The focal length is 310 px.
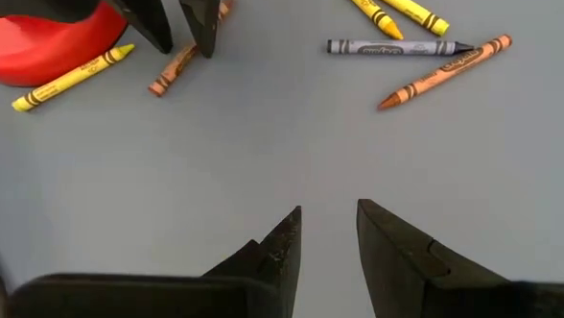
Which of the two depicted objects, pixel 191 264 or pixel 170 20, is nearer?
pixel 191 264

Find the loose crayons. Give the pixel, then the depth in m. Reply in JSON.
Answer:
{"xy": [395, 47], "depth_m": 0.193}

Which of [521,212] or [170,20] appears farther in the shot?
[170,20]

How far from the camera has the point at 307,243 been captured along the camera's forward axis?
18.1 cm

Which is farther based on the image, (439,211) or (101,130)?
(101,130)

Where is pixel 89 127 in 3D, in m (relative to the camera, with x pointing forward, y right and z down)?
(0.216, -0.132, -0.022)

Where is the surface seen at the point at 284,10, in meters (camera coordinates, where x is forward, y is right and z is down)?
(0.215, 0.002, -0.103)

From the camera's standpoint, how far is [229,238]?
18.8 centimetres

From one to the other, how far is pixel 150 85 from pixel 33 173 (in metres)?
0.098

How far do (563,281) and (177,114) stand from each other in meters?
0.250

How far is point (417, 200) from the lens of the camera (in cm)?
17.8

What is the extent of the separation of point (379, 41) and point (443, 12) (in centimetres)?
5.0

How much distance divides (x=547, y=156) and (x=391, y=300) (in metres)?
0.166

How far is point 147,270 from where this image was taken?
0.191 metres

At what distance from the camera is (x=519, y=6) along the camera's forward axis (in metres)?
0.193

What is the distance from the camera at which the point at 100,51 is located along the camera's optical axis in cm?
22.2

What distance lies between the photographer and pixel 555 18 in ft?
0.618

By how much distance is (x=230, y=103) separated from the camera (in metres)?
0.206
